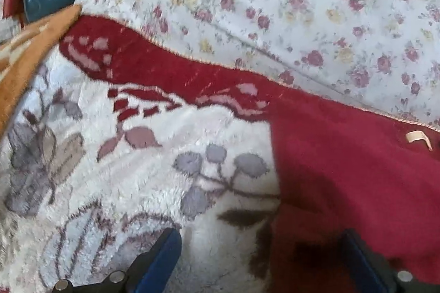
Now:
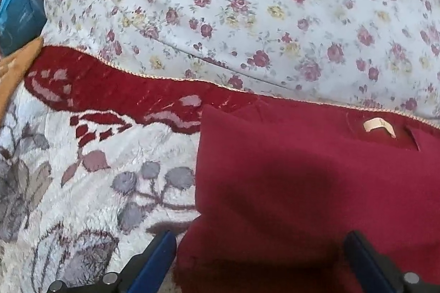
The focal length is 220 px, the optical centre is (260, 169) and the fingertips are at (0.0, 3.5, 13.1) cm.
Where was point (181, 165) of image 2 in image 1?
[249, 152]
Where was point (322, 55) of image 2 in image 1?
[372, 64]
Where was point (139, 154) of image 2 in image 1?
[203, 135]
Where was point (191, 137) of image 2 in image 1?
[254, 125]
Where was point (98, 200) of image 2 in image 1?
[156, 180]
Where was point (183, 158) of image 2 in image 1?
[250, 145]
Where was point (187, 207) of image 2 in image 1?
[261, 195]
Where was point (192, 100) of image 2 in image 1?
[249, 88]
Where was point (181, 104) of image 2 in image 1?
[239, 90]
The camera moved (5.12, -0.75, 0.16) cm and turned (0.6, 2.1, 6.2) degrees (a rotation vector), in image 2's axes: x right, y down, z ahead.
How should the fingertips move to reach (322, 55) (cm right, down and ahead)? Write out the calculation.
In image 1: (372, 64)
Lens distortion: too large to triangulate
Estimated depth ≈ 28.0 cm
Right of the camera ≈ 9.0 cm
Down from the camera ≈ -16.6 cm
From the fingertips = (right, down, depth) - fingertips = (9.0, -16.6, 28.0) - (0.0, 3.5, 13.1) = (9.0, -20.1, 14.9) cm
Would the fingertips close on that exact spot? no
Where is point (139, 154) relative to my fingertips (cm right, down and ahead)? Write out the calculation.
In image 1: (203, 135)
Lens distortion: too large to triangulate
Estimated depth ≈ 17.6 cm
Right of the camera ≈ -10.9 cm
Down from the camera ≈ -1.4 cm
From the fingertips = (right, down, depth) - fingertips = (-10.9, -1.4, 17.6) - (0.0, 3.5, 13.1) = (-10.9, -4.9, 4.5) cm
Would the fingertips close on that exact spot? no
